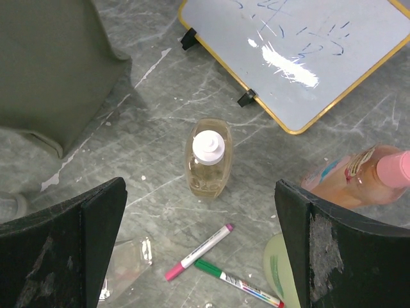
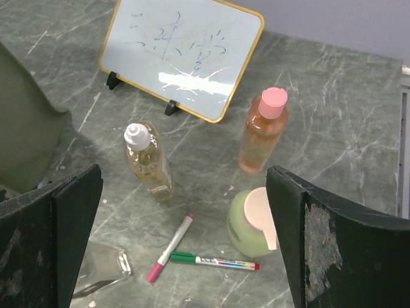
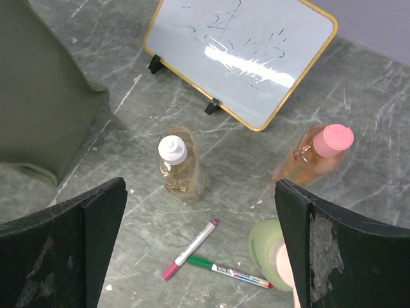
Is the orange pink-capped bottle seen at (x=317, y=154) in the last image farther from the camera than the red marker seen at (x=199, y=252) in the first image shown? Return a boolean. false
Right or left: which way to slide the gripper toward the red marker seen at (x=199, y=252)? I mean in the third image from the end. left
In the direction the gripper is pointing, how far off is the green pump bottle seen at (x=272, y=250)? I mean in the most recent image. about 0.9 cm
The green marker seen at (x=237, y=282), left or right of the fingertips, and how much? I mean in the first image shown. right 4.3 cm
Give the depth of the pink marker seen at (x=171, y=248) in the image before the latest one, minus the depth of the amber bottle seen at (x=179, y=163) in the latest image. 15.2 cm
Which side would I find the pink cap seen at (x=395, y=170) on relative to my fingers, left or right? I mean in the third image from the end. right
